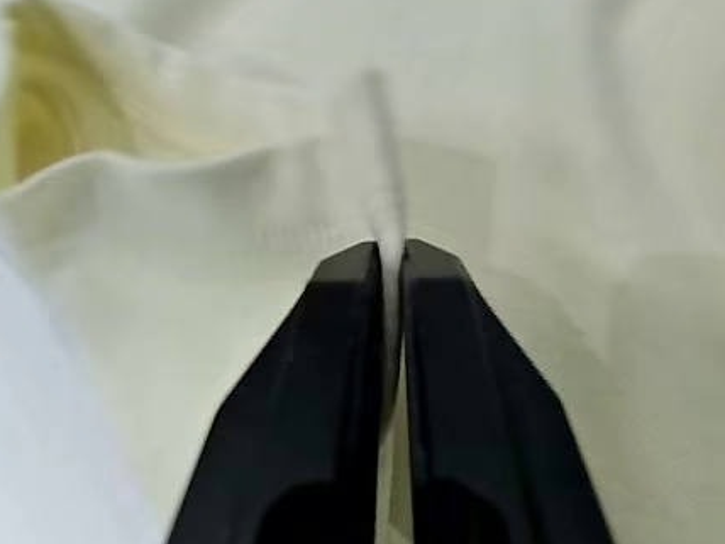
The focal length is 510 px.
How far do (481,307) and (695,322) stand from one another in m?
0.07

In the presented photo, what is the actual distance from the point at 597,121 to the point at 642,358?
6.5 centimetres

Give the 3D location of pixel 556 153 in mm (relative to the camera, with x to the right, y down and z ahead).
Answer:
(52, -32, 130)

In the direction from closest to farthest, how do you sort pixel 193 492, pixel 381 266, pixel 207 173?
pixel 193 492
pixel 381 266
pixel 207 173

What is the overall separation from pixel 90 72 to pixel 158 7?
3.5 cm

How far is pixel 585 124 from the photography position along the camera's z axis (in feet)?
0.43

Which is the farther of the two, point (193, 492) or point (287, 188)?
point (287, 188)

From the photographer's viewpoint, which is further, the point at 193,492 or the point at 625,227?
the point at 625,227

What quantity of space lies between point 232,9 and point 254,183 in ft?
0.31

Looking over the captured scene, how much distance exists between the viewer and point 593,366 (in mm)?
110

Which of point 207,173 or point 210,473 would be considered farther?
point 207,173

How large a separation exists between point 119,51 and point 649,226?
169mm

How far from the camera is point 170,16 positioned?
18.2cm

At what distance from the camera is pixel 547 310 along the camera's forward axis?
11.6cm

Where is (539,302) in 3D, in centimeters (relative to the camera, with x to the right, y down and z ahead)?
(4.2, 0.7, 11.7)

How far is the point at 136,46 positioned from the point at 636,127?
0.16 m

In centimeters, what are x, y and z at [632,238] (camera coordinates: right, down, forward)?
(6.7, -0.8, 11.9)

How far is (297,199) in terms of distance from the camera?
0.391 feet

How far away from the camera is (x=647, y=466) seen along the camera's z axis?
4.00 inches

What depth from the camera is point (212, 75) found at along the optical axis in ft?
0.52

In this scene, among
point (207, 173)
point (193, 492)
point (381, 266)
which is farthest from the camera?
point (207, 173)

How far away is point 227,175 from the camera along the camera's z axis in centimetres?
12.5

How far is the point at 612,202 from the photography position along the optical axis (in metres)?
0.12
